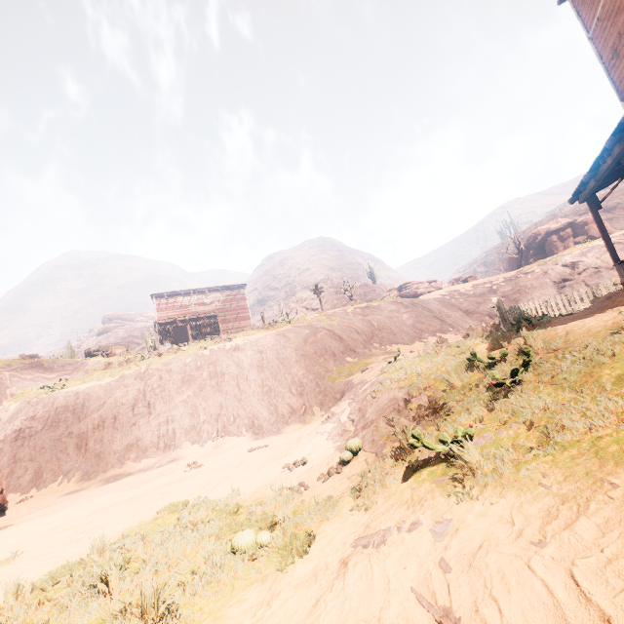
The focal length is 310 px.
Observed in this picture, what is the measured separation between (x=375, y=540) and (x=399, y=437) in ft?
5.56

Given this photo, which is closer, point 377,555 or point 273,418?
point 377,555

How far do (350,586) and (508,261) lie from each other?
165 ft

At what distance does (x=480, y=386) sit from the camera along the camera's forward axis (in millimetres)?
5551

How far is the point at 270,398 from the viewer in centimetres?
1656

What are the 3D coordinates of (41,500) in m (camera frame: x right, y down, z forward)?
(-10.32, 7.20, 11.91)

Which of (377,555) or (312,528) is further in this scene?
(312,528)

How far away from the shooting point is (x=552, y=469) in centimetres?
263

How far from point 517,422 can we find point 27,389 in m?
26.7

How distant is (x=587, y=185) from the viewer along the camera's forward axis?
1013 centimetres

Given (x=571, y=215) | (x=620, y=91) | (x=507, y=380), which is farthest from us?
(x=571, y=215)

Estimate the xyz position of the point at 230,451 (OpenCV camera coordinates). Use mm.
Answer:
(-3241, 5570, 12422)

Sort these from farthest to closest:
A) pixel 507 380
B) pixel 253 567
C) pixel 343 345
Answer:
pixel 343 345 > pixel 507 380 > pixel 253 567

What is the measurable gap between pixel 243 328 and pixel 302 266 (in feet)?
124

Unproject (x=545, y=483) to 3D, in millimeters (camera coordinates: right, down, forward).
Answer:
(1894, 1388, 2531)

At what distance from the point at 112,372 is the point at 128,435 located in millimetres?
5661

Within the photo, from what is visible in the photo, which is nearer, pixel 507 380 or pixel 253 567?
pixel 253 567

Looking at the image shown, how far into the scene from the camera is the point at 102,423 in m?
15.6

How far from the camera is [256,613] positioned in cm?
304

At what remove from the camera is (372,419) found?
24.1 ft

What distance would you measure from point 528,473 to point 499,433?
109cm

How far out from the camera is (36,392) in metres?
19.5

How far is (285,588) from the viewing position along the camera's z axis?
10.5 feet
